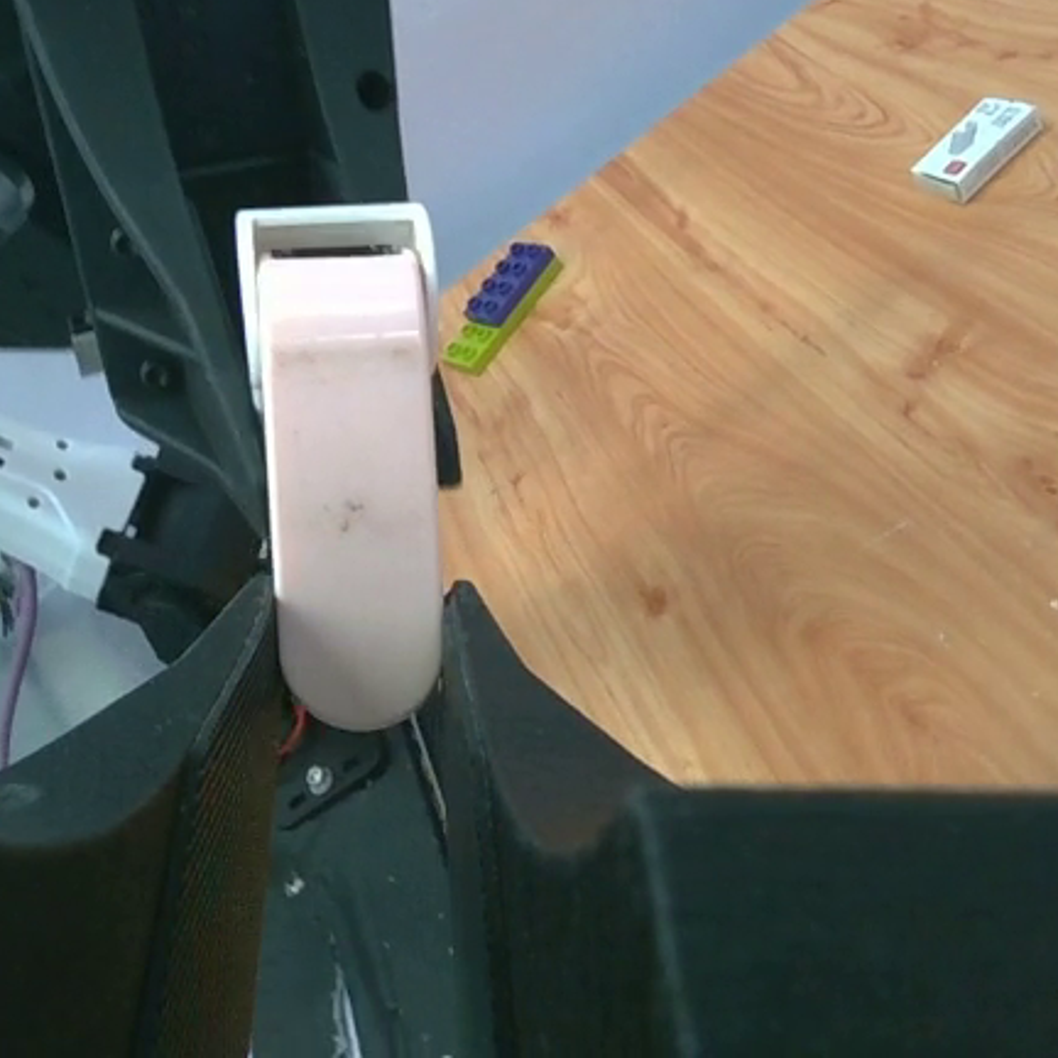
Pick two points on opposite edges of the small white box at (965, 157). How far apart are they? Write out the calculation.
Actual size ≈ 6.0 cm
Edges: (933, 189), (1023, 103)
Apparent size = √((1023 - 933)² + (189 - 103)²) = 124 px
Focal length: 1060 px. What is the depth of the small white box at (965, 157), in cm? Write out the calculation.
Distance from the camera = focal length × actual size / apparent size = 1060 × 6.0 / 124 = 51.3 cm
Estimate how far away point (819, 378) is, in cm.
51.1
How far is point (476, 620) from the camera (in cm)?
12.6
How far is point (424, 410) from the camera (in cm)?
13.8
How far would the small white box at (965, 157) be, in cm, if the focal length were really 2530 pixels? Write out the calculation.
Distance from the camera = focal length × actual size / apparent size = 2530 × 6.0 / 124 = 122.4 cm
